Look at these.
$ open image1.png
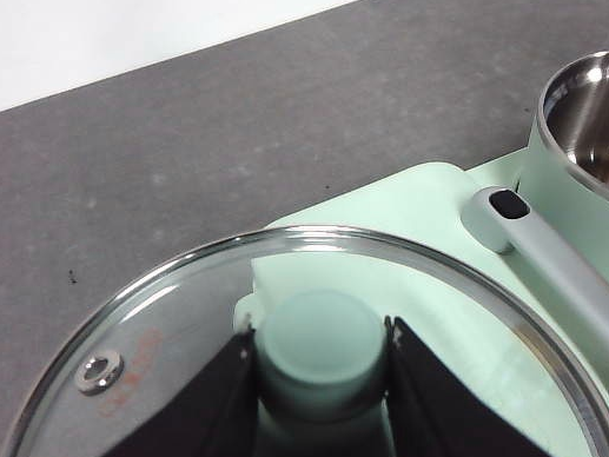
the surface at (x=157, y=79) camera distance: 63.2 centimetres
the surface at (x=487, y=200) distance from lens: 31.1 centimetres
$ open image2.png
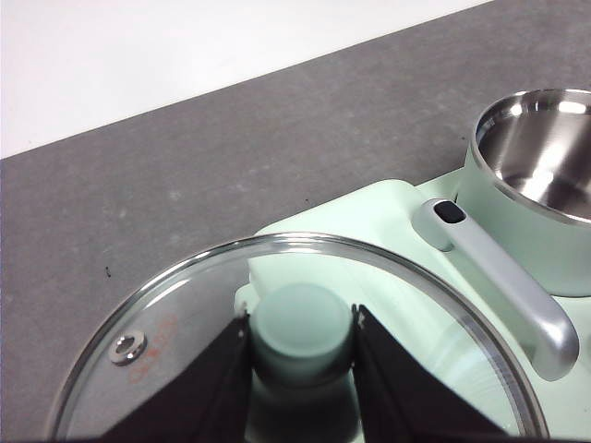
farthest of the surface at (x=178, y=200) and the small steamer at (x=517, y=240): the surface at (x=178, y=200)
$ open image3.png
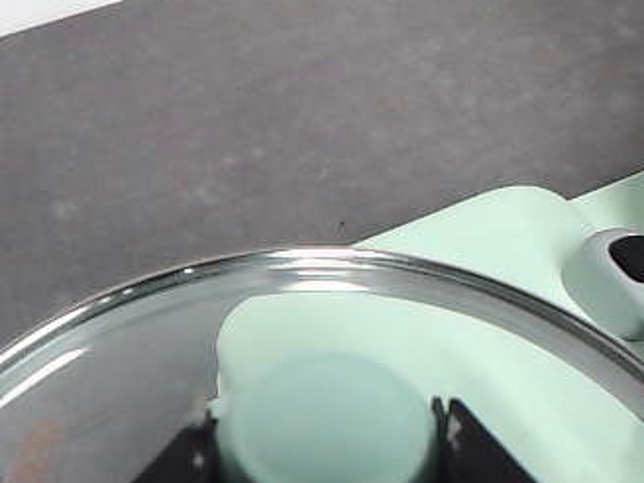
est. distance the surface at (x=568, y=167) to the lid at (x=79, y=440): 40.8 centimetres
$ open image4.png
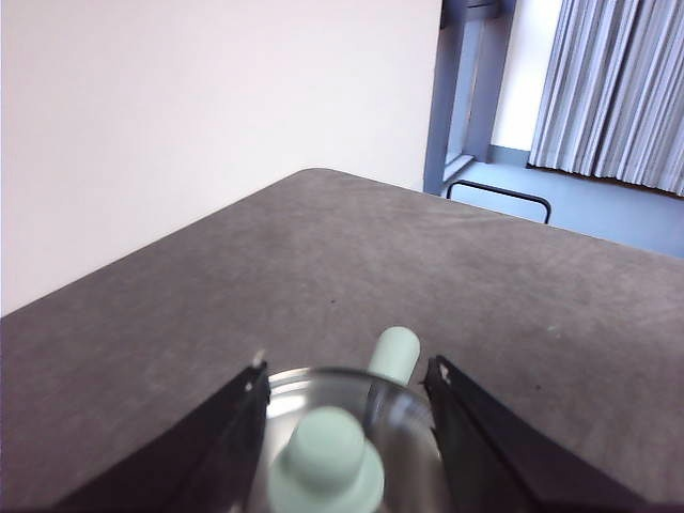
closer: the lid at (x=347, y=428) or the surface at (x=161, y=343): the lid at (x=347, y=428)
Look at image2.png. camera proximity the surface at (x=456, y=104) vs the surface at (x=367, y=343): the surface at (x=367, y=343)
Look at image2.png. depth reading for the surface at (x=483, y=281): 28.8 centimetres
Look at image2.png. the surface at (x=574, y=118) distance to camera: 35.8 centimetres
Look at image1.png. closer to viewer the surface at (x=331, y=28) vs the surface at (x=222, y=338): the surface at (x=222, y=338)
